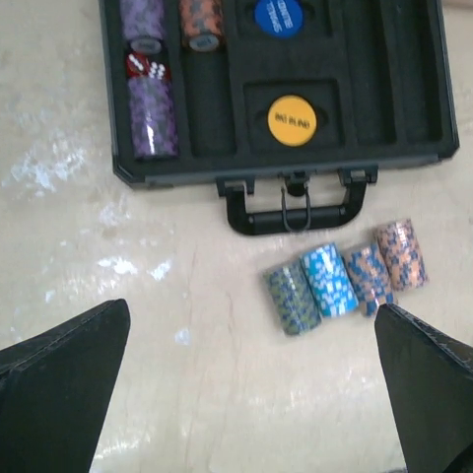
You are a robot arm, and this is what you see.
remaining end effector advance to the yellow BIG BLIND button - 28.4 centimeters
the yellow BIG BLIND button offset from gripper (L/R) - Right 2.6 centimeters
